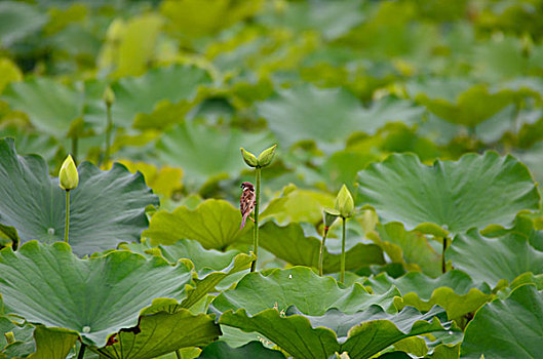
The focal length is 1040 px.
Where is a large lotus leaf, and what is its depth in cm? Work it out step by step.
Location: (297, 293)
Edges: (221, 293), (397, 293)
Span in pixels = 397 - 221 = 176 px
Actual span ~ 48.3 cm
Distance = focal length * actual span / span in pixels = 1040 * 48.3 / 176 = 285.4 cm
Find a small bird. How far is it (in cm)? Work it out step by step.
Location: (246, 201)
Edges: (241, 228), (248, 182)
Span in pixels = sqrt((248 - 241)**2 + (228 - 182)**2) = 47 px
Actual span ~ 13.0 cm
Distance = focal length * actual span / span in pixels = 1040 * 13.0 / 47 = 287.7 cm
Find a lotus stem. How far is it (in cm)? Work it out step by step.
Location: (256, 221)
Edges: (254, 271), (258, 166)
Span in pixels = sqrt((258 - 254)**2 + (271 - 166)**2) = 105 px
Actual span ~ 29.4 cm
Distance = focal length * actual span / span in pixels = 1040 * 29.4 / 105 = 291.2 cm
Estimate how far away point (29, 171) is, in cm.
330.9
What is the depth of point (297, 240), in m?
3.416
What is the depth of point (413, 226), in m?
3.435
